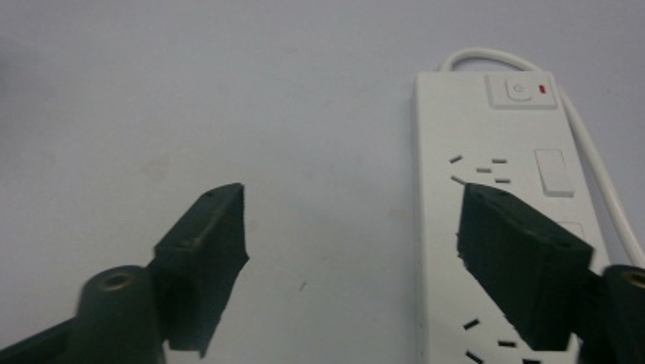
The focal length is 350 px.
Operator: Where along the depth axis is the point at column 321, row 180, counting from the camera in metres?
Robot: About 0.23 metres.
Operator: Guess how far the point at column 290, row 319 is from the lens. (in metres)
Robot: About 0.19 metres.
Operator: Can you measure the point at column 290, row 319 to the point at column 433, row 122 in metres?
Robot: About 0.14 metres.
